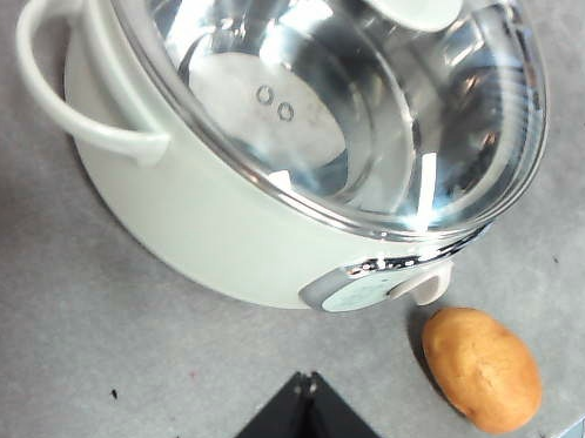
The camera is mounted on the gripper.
Best lateral move for the gripper to clear the lid: left.
Looking at the gripper, you'd find the potato off to the right in this shot.
In this shot, the vertical image direction of the potato with respect to the lid is down.
